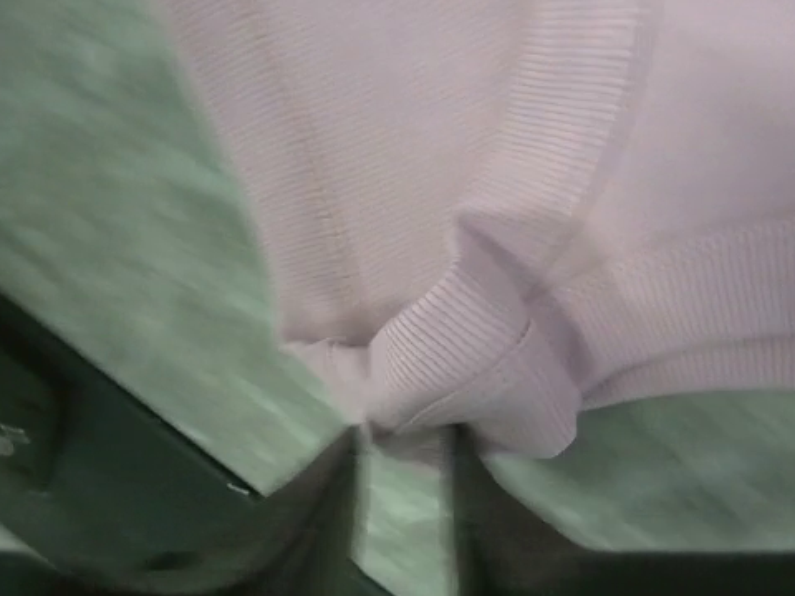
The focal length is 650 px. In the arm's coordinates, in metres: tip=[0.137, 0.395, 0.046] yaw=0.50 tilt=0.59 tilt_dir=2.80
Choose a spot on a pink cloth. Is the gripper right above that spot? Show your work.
Pink cloth: pixel (550, 191)
Going straight down, the gripper lands at: (402, 441)
Gap right in the picture ≈ 0.026 m
Gap up in the picture ≈ 0.056 m
Picture right, in the arm's axes = (cos(yaw), sin(yaw)) = (cos(0.50), sin(0.50)) = (0.878, 0.479)
Picture up, in the arm's axes = (-sin(yaw), cos(yaw)) = (-0.479, 0.878)
Move = gap right × picture right + gap up × picture up = 0.026 × (0.878, 0.479) + 0.056 × (-0.479, 0.878) = (-0.004, 0.062) m
Goal = tip + move = (0.137, 0.395) + (-0.004, 0.062) = (0.133, 0.457) m
Distance to move = √((-0.004)² + 0.062²) = 0.062 m
Lined up (within 0.02 m)? 0.062 ≥ 0.02, so no
